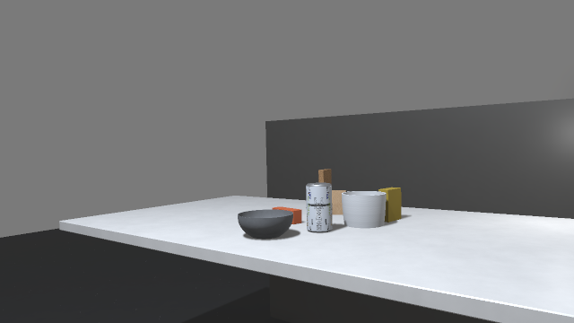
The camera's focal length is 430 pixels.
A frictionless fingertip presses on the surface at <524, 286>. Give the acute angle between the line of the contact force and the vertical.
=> 0 degrees
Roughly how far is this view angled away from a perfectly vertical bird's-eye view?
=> 88 degrees
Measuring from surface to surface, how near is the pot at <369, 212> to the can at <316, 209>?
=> 5.4 cm
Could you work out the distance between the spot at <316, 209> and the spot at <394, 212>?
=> 27.8 cm
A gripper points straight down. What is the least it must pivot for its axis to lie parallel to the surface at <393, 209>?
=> 0 degrees
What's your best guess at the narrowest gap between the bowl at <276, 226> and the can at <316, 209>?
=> 4.3 cm
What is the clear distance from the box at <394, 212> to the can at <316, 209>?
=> 18.0 cm
